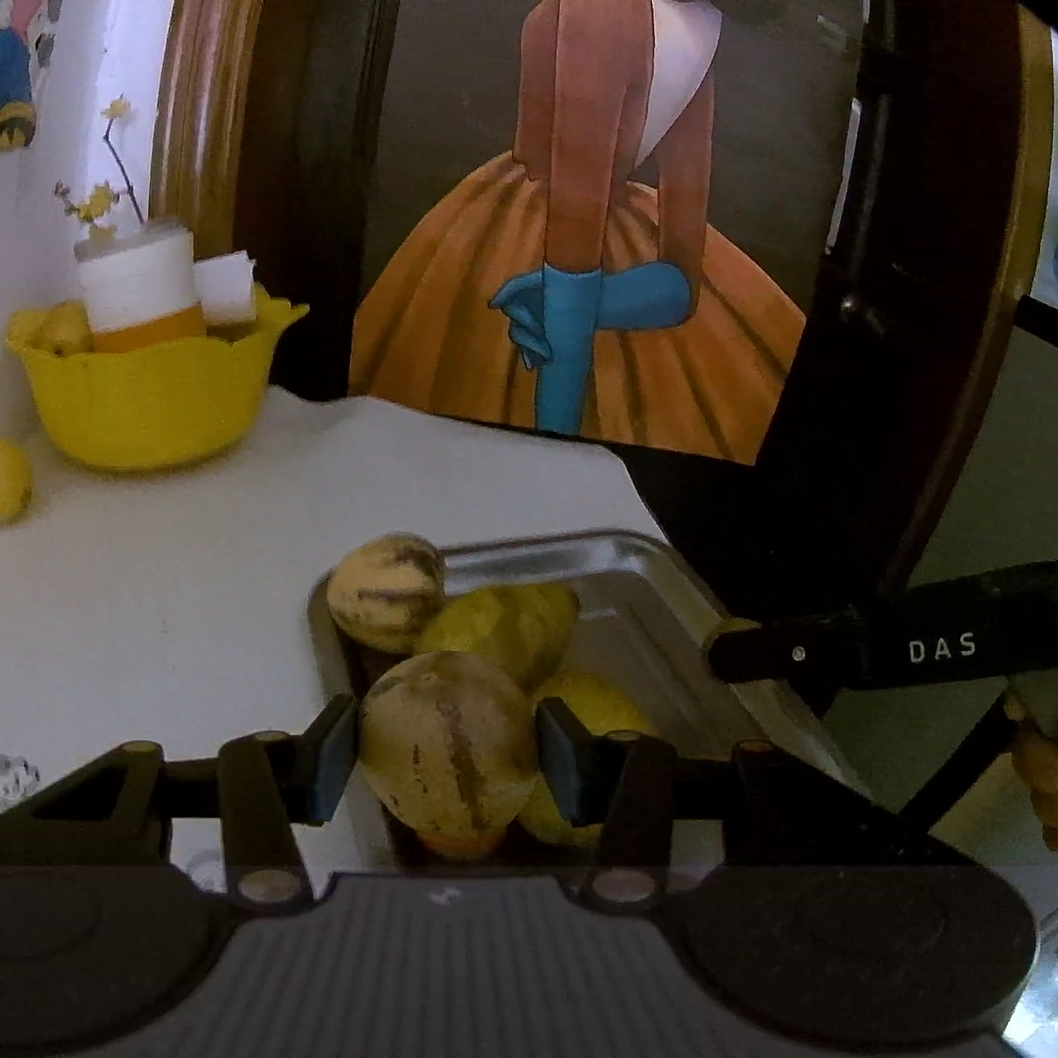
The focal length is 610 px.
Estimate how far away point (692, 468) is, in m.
0.817
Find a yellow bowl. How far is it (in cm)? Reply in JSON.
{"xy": [158, 405], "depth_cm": 32.0}
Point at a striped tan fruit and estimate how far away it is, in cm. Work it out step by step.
Location: (384, 592)
Endpoints: (353, 639), (422, 538)
Size in the image = √((422 - 353)² + (639 - 538)²) = 122 px
True size ≈ 5.3 cm
Depth = focal length · true size / size in the image = 610 · 5.3 / 122 = 26.5 cm
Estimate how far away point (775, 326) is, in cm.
69.0
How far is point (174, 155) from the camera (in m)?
0.370
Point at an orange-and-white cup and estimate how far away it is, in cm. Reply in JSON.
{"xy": [140, 281], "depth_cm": 30.6}
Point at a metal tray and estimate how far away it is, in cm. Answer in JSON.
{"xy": [642, 630], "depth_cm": 29.8}
